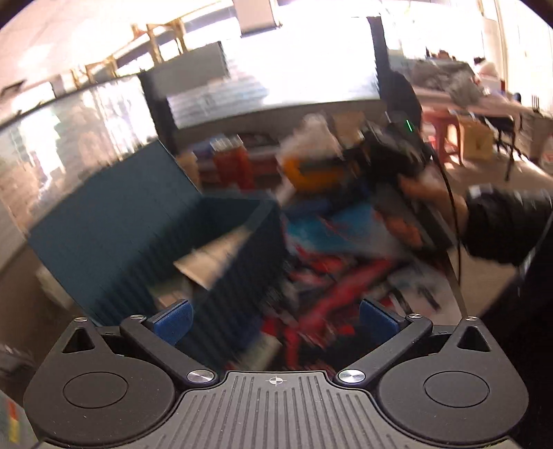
How far is the spot at (372, 56) to the spot at (291, 209) (metres)?
Answer:
~0.431 metres
Give a pixel on the dark blue storage box, and its distance along the optical axis in metres.
Answer:
(242, 273), 0.235 metres
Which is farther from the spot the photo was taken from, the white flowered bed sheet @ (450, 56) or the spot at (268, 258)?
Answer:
I can't tell, because I don't see any white flowered bed sheet.
